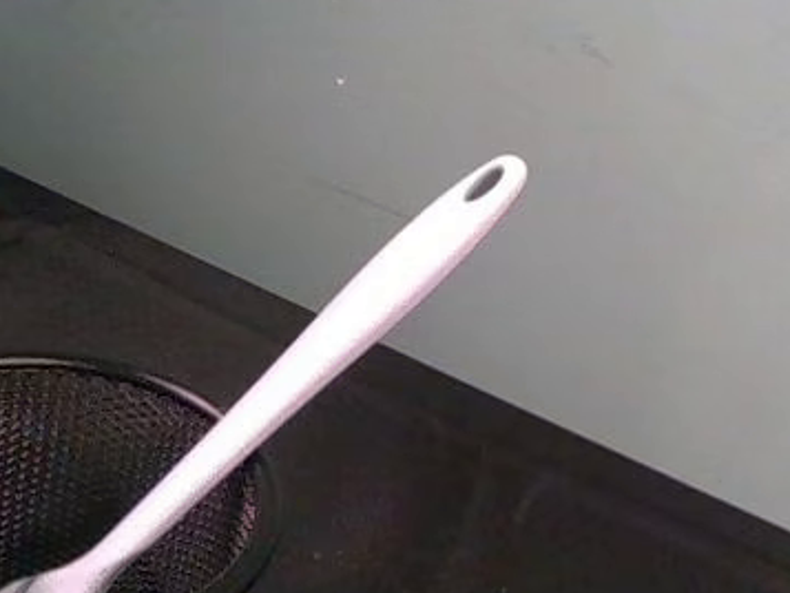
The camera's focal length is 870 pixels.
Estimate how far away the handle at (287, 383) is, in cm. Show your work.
True size ≈ 13.2 cm
Endpoints: (92, 570), (520, 161)
Size in the image = √((520 - 92)² + (570 - 161)²) = 592 px
Depth = focal length · true size / size in the image = 870 · 13.2 / 592 = 19.4 cm
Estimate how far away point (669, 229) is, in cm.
69.7
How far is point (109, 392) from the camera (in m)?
0.206
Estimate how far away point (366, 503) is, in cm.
35.1
